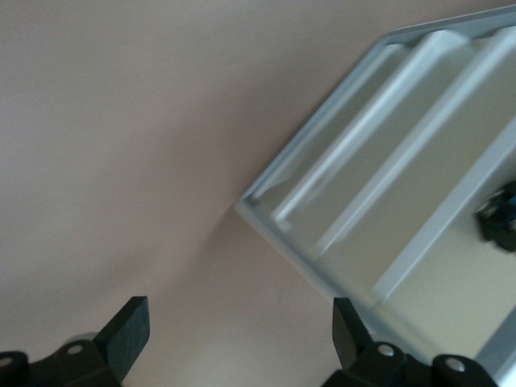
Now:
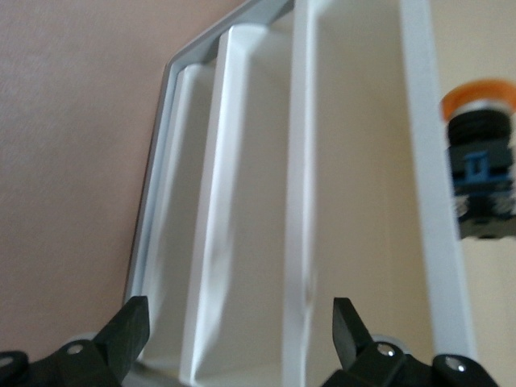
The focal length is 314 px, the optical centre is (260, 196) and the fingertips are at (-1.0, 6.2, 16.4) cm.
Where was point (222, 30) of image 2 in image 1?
[435, 29]
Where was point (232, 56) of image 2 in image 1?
[429, 51]
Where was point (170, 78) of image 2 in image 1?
[375, 47]
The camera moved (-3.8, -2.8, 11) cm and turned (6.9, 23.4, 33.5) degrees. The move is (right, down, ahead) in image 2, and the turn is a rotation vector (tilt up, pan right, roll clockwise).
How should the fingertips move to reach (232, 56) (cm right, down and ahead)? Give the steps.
In image 1: (429, 51)
Lens distortion: small
With the camera's turn undone = (429, 51) rotated by (-6.9, -23.4, -33.5) degrees = (207, 76)
Parallax in x = 207 - 232 = -25 px
Pixels from centre = 207 - 260 = -53 px
Depth = (focal length * move right - pixels from centre * move ahead) / parallax = (314 * (-3.8) - (-53) * 11) / (-25) = (-1193.2 - (-583)) / (-25) = -610.2 / (-25) = 24.4 cm
Right of the camera ~ -2.2 cm
Down from the camera ~ -11.0 cm
Offset = (right, down, depth) - fingertips = (-2.2, -11.0, 24.4) - (-1.0, 6.2, 16.4) = (-1.2, -17.2, 8.0) cm
Is that point where the fingertips would close? no
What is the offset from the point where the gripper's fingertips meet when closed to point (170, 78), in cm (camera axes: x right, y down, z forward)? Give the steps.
In image 1: (375, 47)
Lens distortion: small, but the point shifts too little to triangulate reliably
Estimated depth ~ 29.1 cm
Right of the camera ~ -8.4 cm
Down from the camera ~ -11.1 cm
Offset = (right, down, depth) - fingertips = (-8.4, -11.1, 29.1) - (-1.0, 6.2, 16.4) = (-7.4, -17.3, 12.7) cm
Is that point where the fingertips would close? no
